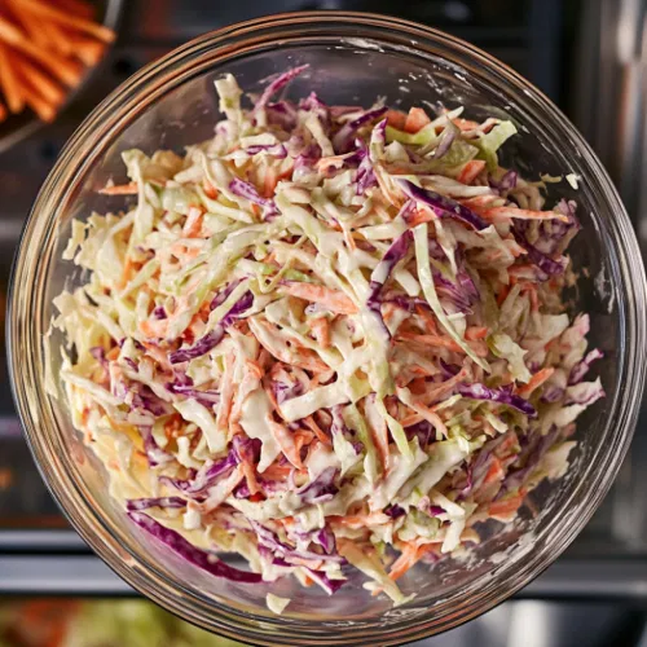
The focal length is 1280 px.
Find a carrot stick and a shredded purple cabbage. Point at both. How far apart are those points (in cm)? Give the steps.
Carrot stick: pixel (39, 80), depth ≈ 59.9 cm
Shredded purple cabbage: pixel (192, 551), depth ≈ 47.6 cm
Offset in the image plane ≈ 21.5 cm
Depth offset = 59.9 − 47.6 = 12.3 cm
Distance = √(offset in the image plane² + depth offset²) = √(21.5² + 12.3²) = 24.8 cm
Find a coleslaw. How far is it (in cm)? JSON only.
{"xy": [324, 338], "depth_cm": 41.7}
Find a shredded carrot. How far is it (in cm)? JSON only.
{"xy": [523, 214], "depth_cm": 43.2}
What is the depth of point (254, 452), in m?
0.436
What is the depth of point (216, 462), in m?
0.441
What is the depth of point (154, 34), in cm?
61.8
